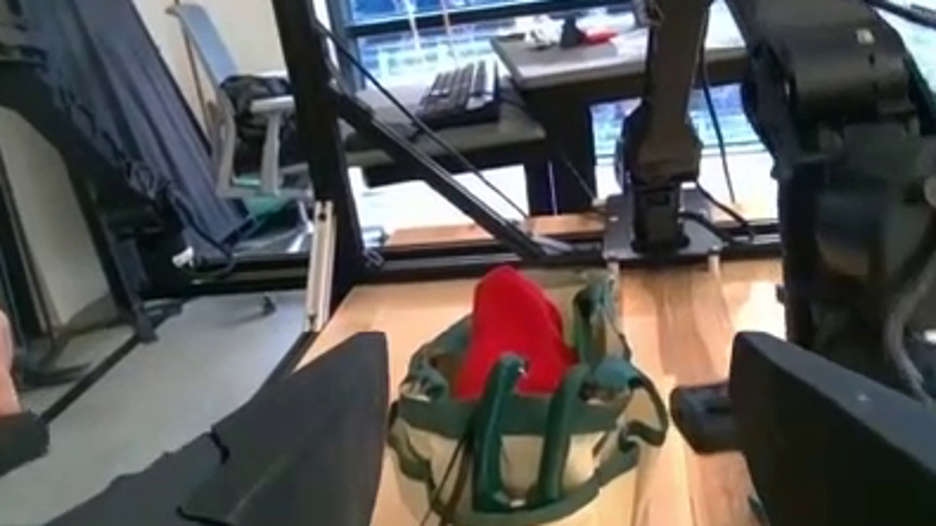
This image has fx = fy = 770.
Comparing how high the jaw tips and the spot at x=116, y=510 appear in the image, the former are higher.
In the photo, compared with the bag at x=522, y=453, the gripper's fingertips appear higher.
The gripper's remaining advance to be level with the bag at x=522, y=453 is 20.9 cm.
